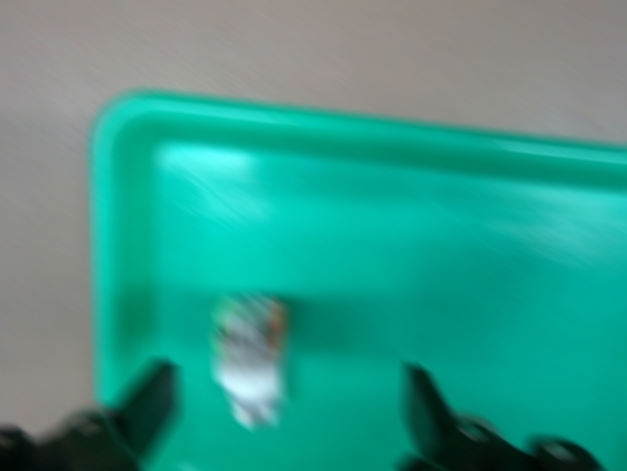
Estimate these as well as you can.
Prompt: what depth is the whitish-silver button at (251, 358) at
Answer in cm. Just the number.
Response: 18.4

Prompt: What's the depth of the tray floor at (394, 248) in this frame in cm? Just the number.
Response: 21.0

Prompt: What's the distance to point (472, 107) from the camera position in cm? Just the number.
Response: 19.5

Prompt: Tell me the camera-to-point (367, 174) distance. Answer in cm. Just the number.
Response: 20.1

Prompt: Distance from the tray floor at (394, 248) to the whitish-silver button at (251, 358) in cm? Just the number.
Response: 9.3

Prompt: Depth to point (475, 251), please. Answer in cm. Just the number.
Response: 20.9

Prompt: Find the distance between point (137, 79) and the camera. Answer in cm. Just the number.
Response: 19.3

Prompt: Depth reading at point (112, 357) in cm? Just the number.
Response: 20.1

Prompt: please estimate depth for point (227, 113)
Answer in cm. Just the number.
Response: 17.1

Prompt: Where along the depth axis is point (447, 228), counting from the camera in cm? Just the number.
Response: 20.7

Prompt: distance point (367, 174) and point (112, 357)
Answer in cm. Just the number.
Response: 16.3

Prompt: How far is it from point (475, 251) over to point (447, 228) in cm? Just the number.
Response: 2.0

